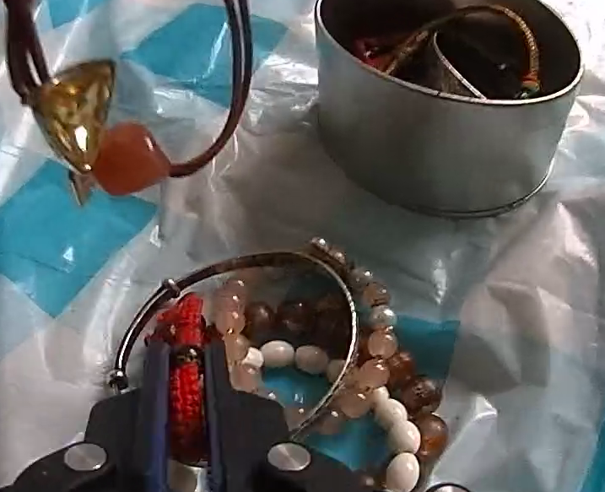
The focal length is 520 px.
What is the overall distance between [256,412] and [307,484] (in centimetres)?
2.4

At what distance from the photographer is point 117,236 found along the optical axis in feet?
0.540

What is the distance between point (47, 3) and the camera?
21.6cm

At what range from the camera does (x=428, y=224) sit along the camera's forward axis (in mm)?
171

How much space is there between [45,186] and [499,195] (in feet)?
0.533

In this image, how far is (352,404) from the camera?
0.131 meters

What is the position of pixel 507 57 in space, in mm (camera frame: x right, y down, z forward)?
(84, -71, 184)

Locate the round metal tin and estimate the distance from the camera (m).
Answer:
[446, 105], 0.139 m

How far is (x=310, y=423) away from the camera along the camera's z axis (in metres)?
0.127

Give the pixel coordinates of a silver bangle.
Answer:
[252, 269]

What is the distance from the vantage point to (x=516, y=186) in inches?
6.53

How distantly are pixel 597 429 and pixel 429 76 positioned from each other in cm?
13.3

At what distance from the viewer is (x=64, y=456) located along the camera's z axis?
0.073 meters

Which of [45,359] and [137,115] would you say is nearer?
[45,359]

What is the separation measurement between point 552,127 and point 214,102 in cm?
12.7

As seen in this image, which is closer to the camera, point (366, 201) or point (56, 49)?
point (366, 201)

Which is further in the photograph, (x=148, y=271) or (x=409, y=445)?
(x=148, y=271)

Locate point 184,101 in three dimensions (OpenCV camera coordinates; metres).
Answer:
(-0.045, -0.057, 0.196)

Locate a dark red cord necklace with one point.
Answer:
(227, 2)

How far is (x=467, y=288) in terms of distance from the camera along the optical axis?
0.155m

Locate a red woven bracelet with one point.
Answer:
[186, 383]
